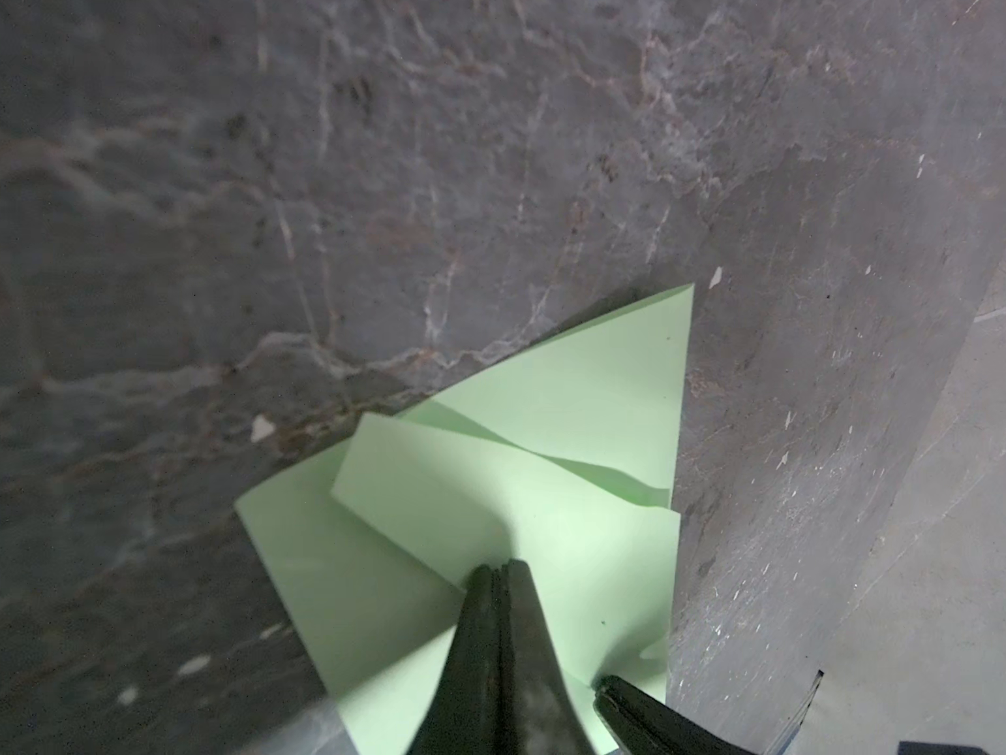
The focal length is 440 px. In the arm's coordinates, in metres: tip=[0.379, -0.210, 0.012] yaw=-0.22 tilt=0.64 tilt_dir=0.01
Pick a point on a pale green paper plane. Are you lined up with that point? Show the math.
Pale green paper plane: at (573, 410)
Going straight down, the gripper lands at: (487, 583)
Gap right in the picture ≈ 0.021 m
Gap up in the picture ≈ 0.034 m
Picture right, in the arm's axes = (cos(yaw), sin(yaw)) = (cos(-0.22), sin(-0.22)) = (0.976, -0.218)
Picture up, in the arm's axes = (-sin(yaw), cos(yaw)) = (0.218, 0.976)
Move = gap right * picture right + gap up * picture up = 0.021 * (0.976, -0.218) + 0.034 * (0.218, 0.976) = (0.028, 0.029) m
Goal = tip + move = (0.379, -0.210) + (0.028, 0.029) = (0.407, -0.181) m
Length of the move = sqrt(0.028^2 + 0.029^2) = 0.040 m
Lined up (within 0.02 m)? 0.040 >= 0.02, so no
